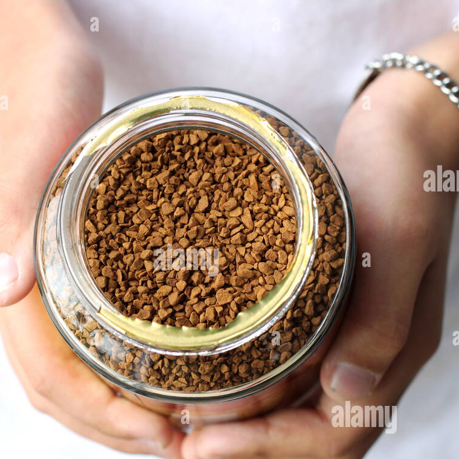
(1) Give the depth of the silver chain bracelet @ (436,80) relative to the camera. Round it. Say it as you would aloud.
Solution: twelve inches
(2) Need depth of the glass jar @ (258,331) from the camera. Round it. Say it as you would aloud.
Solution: eight inches
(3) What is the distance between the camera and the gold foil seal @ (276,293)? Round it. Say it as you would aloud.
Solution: eight inches
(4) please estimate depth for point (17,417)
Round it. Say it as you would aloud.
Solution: fifteen inches
